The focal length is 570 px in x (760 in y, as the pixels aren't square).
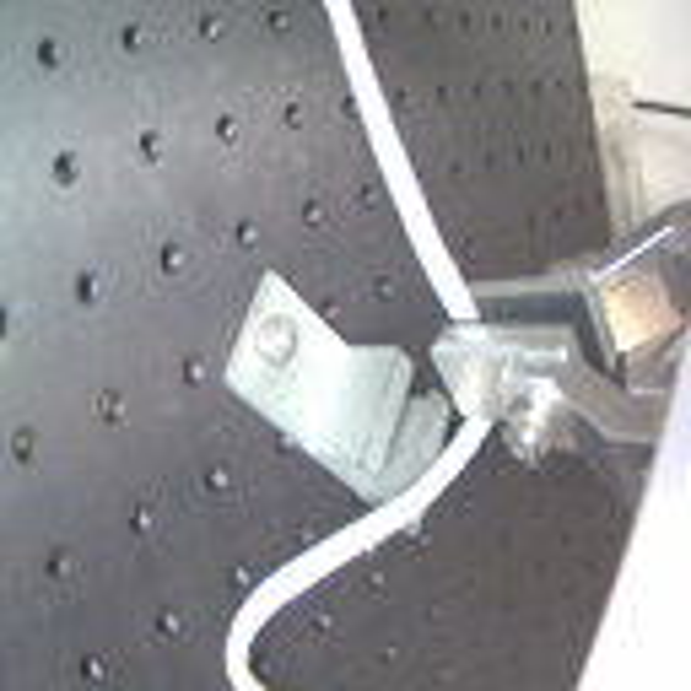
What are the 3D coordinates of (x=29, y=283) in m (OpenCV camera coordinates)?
(-0.079, -0.012, 0.130)

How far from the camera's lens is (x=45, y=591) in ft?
0.430

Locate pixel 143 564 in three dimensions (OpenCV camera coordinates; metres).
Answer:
(-0.055, 0.046, 0.148)

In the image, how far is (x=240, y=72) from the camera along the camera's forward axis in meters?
0.166

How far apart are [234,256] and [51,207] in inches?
2.16

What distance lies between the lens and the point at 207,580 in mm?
160

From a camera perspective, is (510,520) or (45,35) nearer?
(45,35)

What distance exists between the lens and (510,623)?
25.0 centimetres

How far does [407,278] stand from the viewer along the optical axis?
8.20 inches

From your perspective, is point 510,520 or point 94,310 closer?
point 94,310

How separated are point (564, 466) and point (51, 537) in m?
0.241

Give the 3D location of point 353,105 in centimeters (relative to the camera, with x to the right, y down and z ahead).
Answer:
(0.5, -6.4, 19.5)

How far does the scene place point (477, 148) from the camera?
23.5 centimetres

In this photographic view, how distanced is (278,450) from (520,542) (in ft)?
0.454

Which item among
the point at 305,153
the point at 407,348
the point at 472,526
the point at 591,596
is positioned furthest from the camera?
the point at 591,596

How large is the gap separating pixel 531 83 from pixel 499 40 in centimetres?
2.8

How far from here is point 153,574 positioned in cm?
15.0

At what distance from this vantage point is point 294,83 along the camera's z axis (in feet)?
0.585

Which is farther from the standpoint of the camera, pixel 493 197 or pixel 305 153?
pixel 493 197

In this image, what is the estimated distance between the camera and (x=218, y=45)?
162mm

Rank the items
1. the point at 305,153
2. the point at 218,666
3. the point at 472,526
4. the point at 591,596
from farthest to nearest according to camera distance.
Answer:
the point at 591,596
the point at 472,526
the point at 305,153
the point at 218,666

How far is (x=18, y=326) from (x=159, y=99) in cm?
6.2
